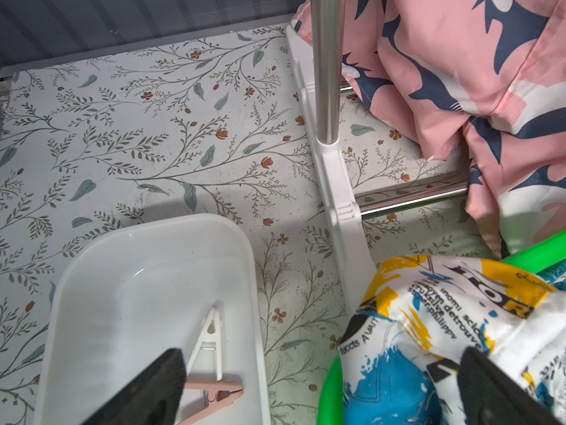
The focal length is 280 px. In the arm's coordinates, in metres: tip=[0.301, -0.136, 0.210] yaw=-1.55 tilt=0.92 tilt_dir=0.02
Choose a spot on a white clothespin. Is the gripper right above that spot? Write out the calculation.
White clothespin: at (208, 338)
Where the gripper would land: (320, 352)
Gap right in the picture ≈ -0.104 m
Gap up in the picture ≈ 0.011 m
Picture right, in the arm's axes = (cos(yaw), sin(yaw)) = (cos(-1.55), sin(-1.55)) = (0.021, -1.000)
Picture up, in the arm's axes = (-sin(yaw), cos(yaw)) = (1.000, 0.021)
Move = gap right × picture right + gap up × picture up = -0.104 × (0.021, -1.000) + 0.011 × (1.000, 0.021) = (0.009, 0.104) m
New position = tip + move = (0.301, -0.136) + (0.009, 0.104) = (0.310, -0.032) m
Length of the move = √(0.009² + 0.104²) = 0.104 m
Lined up (within 0.02 m)? 0.104 ≥ 0.02, so no
